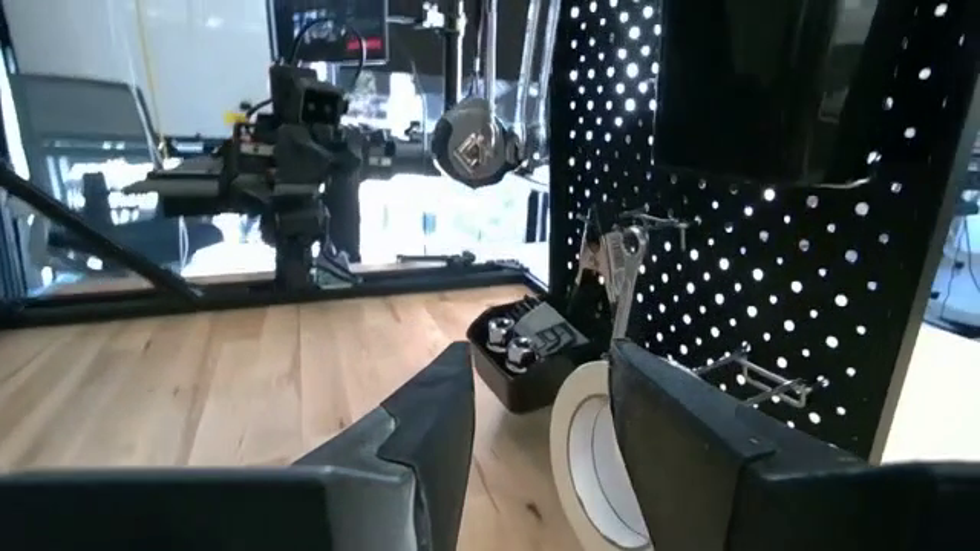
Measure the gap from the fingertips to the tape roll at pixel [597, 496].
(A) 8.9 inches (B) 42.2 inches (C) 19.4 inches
A

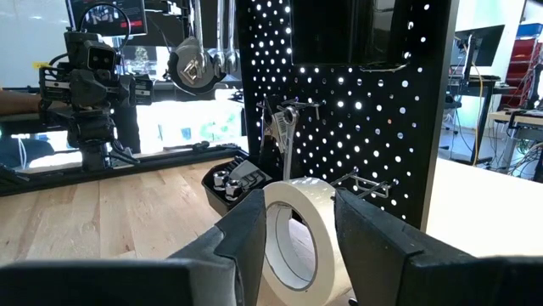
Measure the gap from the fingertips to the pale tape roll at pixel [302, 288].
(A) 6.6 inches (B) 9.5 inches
A

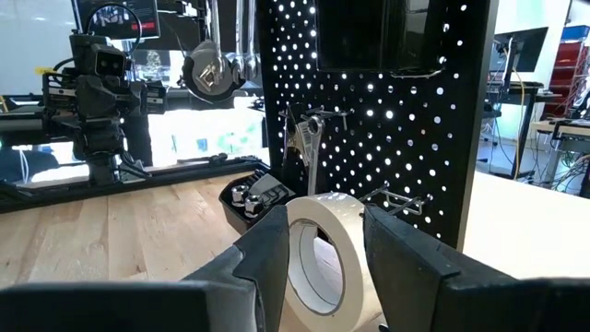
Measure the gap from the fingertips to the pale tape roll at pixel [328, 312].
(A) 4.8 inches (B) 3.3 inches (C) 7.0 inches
C

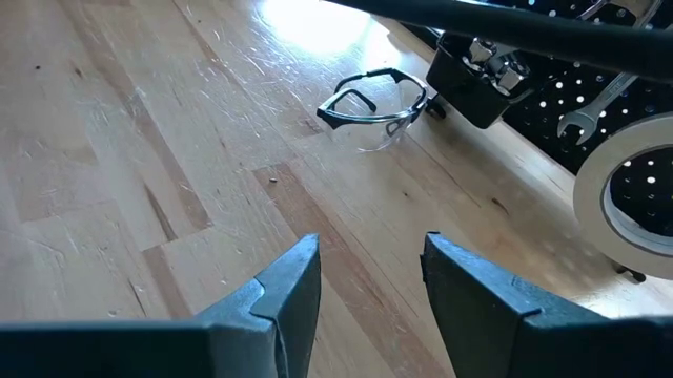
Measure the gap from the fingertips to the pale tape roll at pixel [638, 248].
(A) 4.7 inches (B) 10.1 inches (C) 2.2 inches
B

